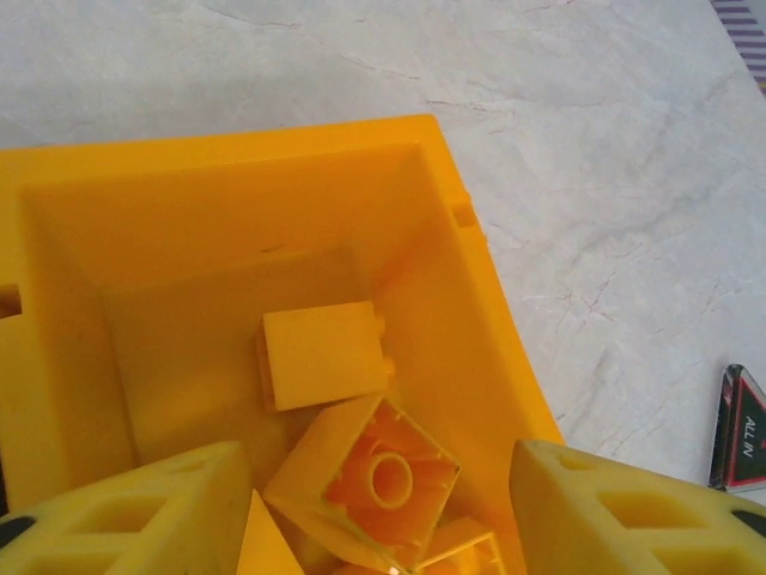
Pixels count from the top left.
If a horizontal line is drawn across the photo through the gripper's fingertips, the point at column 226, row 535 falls below it.
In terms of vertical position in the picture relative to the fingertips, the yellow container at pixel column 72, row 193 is further up.
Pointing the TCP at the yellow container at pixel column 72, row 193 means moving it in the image up.
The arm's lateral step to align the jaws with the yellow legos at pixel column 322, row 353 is 0.7 in left.
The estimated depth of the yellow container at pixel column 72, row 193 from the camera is 4.4 in.
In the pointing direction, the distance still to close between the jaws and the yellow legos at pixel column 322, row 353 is 2.4 in.
